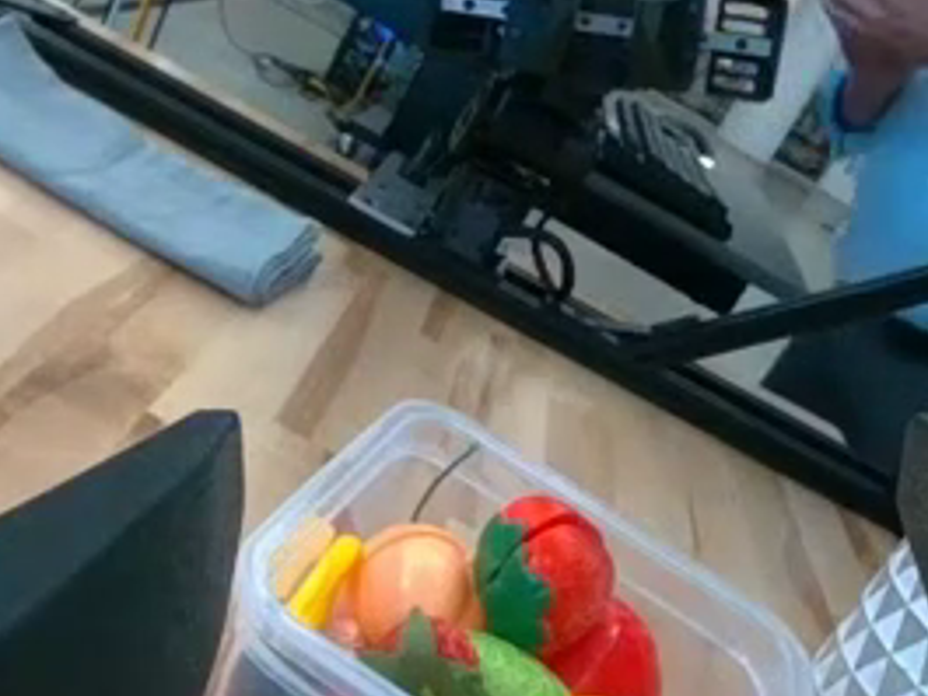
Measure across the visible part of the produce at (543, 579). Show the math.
True size ≈ 4.5 cm
Opposite edges: (487, 523), (591, 627)
Size in the image = √((591 - 487)² + (627 - 523)²) = 147 px
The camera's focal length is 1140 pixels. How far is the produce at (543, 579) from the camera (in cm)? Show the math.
Depth = focal length · true size / size in the image = 1140 · 4.5 / 147 = 34.9 cm
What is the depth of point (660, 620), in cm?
41.2
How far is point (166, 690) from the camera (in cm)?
8.6
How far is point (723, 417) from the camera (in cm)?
76.5
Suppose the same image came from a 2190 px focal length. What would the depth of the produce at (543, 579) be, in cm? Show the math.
Depth = focal length · true size / size in the image = 2190 · 4.5 / 147 = 67.0 cm
